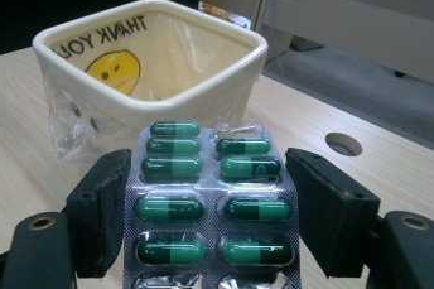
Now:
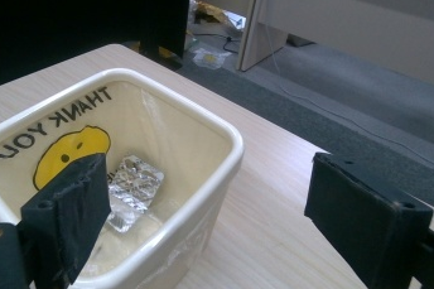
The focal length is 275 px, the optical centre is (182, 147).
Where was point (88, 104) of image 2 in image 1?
[128, 28]
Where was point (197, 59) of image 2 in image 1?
hidden
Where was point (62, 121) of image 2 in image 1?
[106, 39]
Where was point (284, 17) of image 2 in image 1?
[288, 18]
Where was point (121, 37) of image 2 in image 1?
hidden
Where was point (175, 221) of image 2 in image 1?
[216, 78]
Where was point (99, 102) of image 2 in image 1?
[136, 30]
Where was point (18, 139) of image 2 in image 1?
[71, 44]
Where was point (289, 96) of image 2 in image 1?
hidden
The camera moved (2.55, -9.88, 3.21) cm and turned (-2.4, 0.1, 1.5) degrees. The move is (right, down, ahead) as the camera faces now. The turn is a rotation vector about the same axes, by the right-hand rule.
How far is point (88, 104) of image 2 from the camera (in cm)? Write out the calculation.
Match in image 1: (128, 28)
Lens distortion: small
Without the rotation = (128, 28) rotated by (2.4, -0.1, -1.5) degrees = (123, 16)
Disparity in y = 16 - 104 = -88 px
Pixels from centre = 16 - 147 = -131 px
Depth = (focal length * move down - pixels from centre * move ahead) / disparity = (275 * (-9.88) - (-131) * 3.21) / (-88) = (-2717 - (-420.51)) / (-88) = -2296.49 / (-88) = 26.1 cm
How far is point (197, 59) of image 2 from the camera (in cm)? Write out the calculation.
Match in image 1: hidden, so can't triangulate
Depth by eye: about 182.3 cm
